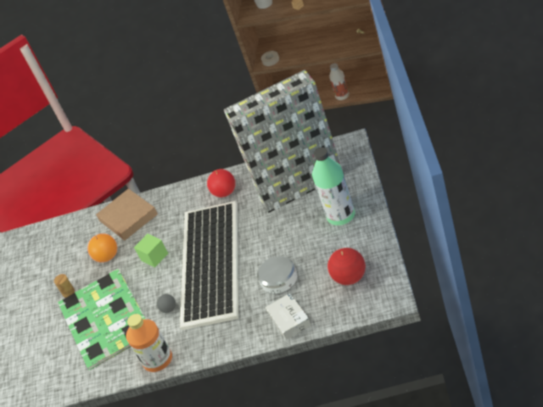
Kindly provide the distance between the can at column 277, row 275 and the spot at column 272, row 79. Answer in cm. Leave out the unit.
202
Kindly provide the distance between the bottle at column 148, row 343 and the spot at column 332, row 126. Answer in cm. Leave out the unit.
191
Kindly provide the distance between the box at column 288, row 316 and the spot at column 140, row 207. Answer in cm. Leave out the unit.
57
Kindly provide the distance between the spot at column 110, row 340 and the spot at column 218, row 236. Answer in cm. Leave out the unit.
35
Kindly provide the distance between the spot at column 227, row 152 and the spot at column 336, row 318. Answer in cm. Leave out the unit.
187
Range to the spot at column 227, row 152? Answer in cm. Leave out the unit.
390
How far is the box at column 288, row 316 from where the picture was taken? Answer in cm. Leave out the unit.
211
